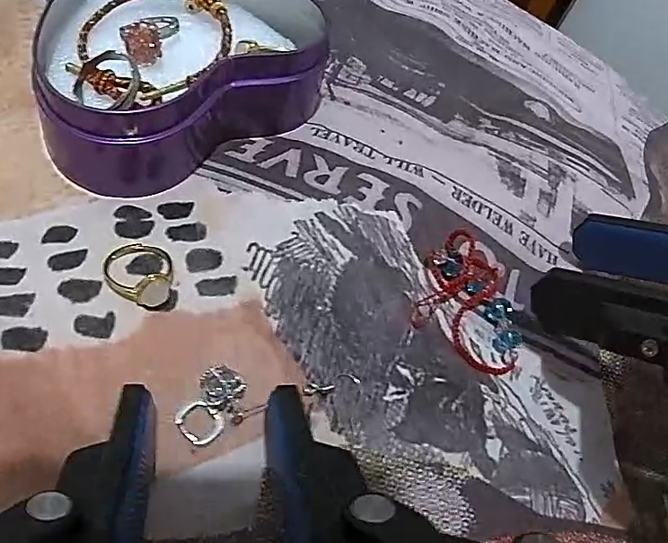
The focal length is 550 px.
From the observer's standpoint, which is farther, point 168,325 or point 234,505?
point 168,325

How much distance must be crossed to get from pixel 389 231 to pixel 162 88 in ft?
0.266

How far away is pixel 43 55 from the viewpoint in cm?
14.3

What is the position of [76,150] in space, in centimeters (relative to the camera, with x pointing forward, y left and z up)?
(14.2, 7.2, 3.5)

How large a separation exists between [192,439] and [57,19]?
142 mm

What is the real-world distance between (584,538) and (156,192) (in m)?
0.159

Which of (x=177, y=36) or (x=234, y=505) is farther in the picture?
(x=177, y=36)

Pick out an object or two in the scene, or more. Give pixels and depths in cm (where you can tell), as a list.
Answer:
- purple heart-shaped tin (183,136): 15.1 cm
- silver earring (215,401): 12.7 cm
- gold ring (140,275)
- beaded bracelet (156,2)

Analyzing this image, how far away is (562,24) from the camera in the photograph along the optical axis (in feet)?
3.673

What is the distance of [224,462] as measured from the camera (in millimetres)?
118

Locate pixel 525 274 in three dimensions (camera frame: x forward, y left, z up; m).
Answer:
(0.172, -0.063, -0.001)

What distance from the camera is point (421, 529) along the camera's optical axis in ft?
0.252

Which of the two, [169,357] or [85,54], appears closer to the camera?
[169,357]

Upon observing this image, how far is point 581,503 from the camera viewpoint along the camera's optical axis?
0.433 ft

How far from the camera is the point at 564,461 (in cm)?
14.0

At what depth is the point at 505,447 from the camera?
5.44 inches

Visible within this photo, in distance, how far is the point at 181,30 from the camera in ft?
0.560

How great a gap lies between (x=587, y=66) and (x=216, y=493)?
311 millimetres
